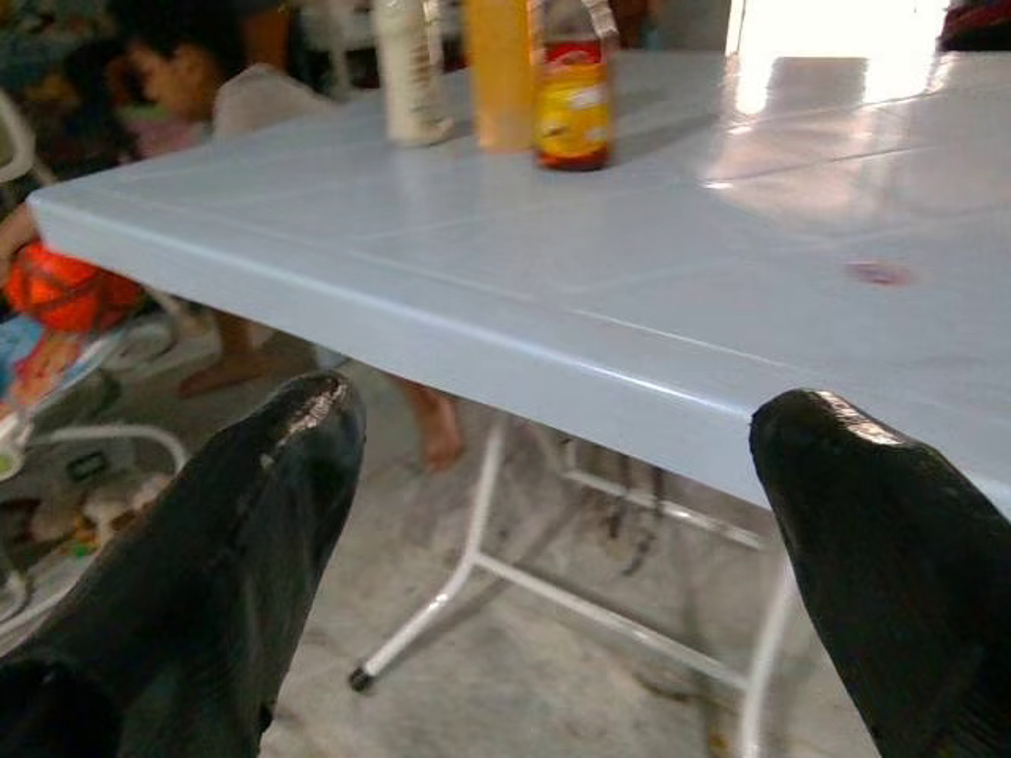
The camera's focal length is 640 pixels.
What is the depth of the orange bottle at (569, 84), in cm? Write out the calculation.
True size ≈ 4.5 cm
Edges: (537, 83), (610, 86)
Apparent size = √((610 − 537)² + (86 − 83)²) = 73 px
Distance = focal length × true size / apparent size = 640 × 4.5 / 73 = 39.5 cm
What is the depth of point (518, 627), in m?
0.981
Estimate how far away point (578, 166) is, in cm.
41.8
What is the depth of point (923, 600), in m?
0.064
